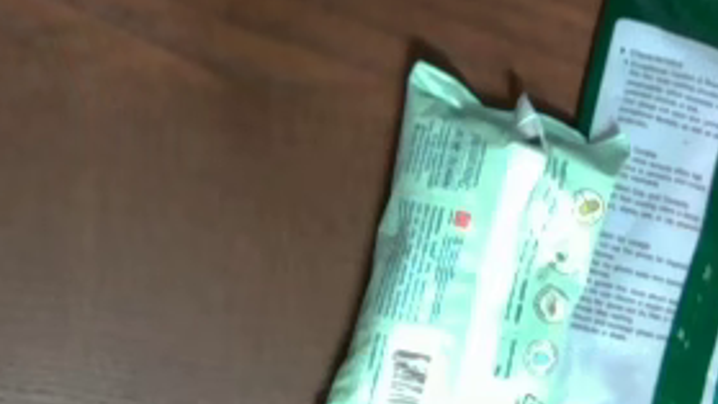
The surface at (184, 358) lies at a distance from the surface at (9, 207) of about 0.076 meters.
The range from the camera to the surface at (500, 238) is 0.279 meters.
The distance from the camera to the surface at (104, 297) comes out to 0.283 meters.
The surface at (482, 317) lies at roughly 0.282 meters from the camera.
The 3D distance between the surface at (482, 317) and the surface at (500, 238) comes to 0.028 meters.
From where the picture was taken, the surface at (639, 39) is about 0.313 meters away.
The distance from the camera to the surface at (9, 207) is 0.278 meters.
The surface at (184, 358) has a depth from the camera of 0.287 meters.
